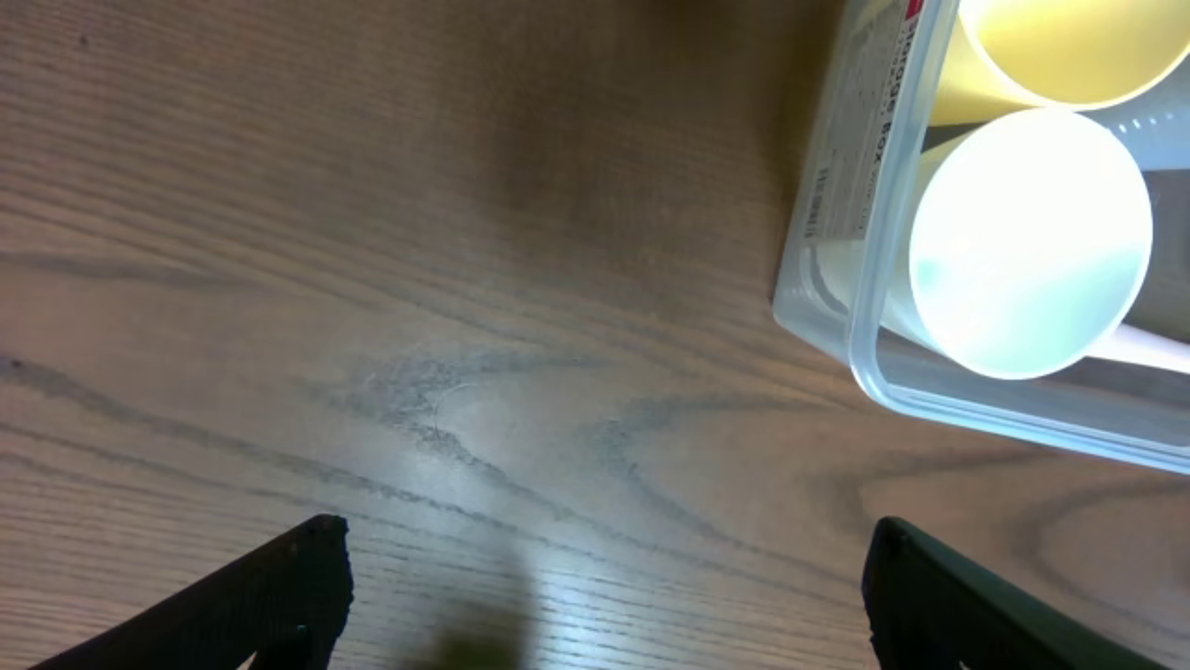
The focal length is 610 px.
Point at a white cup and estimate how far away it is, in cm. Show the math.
Pixel: (1027, 244)
Edges: (1025, 113), (1037, 375)
Size in pixels = √((1037 − 1025)² + (375 − 113)²) = 262 px
Actual size ≈ 7.6 cm
Distance = focal length × actual size / size in pixels = 610 × 7.6 / 262 = 17.7 cm
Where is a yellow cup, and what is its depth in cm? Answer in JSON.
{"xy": [1075, 54], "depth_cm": 19.1}
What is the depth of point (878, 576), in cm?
9.1
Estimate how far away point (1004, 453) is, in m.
0.284
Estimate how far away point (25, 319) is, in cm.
23.4
